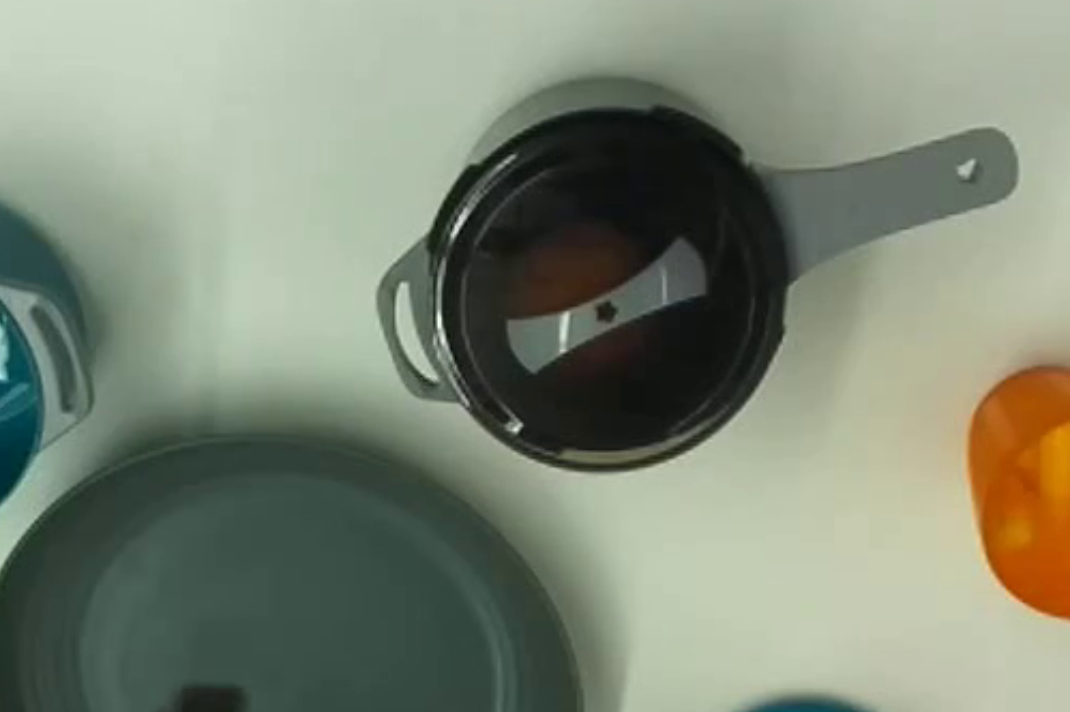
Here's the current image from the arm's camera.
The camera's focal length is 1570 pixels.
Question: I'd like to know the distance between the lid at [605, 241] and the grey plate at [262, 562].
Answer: 8.6 inches

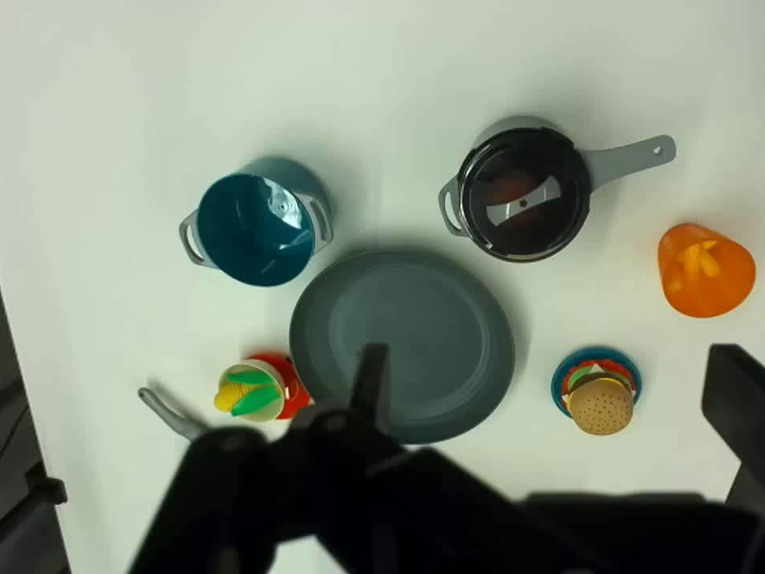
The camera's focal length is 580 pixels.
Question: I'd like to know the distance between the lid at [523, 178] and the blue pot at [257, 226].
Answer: 11.9 inches

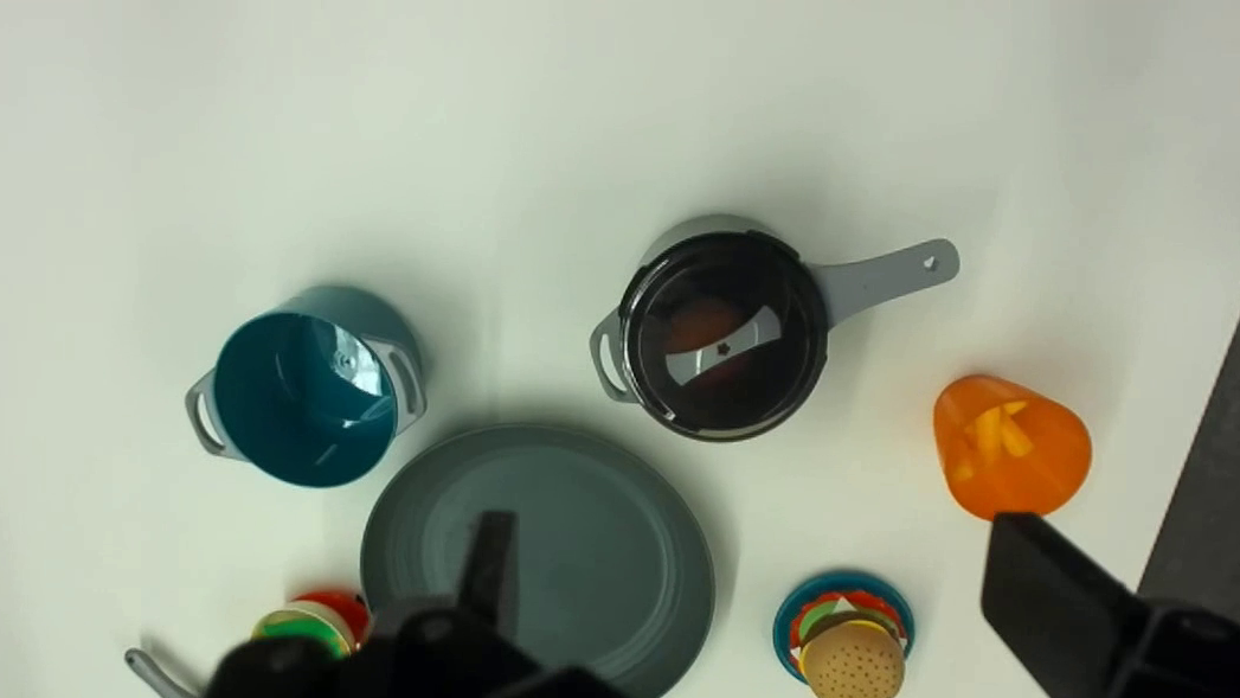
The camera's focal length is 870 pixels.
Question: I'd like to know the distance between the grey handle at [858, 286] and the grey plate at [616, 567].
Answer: 10.3 inches

